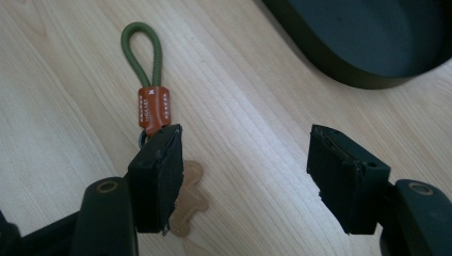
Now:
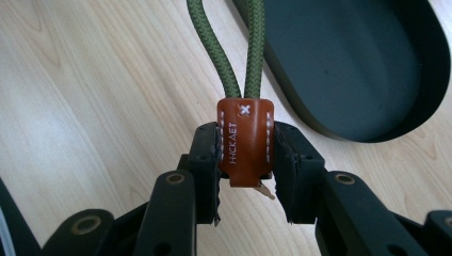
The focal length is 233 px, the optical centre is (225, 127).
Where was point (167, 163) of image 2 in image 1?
hidden
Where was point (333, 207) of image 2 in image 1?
on the gripper
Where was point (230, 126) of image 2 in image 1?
moved
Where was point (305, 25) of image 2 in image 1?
out of view
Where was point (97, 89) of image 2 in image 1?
[88, 56]
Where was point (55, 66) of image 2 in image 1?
[41, 36]
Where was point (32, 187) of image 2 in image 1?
[12, 173]
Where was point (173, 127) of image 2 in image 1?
[176, 90]
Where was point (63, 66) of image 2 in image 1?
[50, 36]
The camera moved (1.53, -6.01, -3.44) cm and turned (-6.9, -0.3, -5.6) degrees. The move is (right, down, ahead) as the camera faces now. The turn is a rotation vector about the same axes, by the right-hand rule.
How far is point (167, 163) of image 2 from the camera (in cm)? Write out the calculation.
Same point in image 1: hidden, so can't triangulate
Depth ~ 22.8 cm
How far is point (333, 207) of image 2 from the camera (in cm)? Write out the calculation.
Same point in image 1: it moves with the camera, so can't triangulate
Depth ~ 6.3 cm
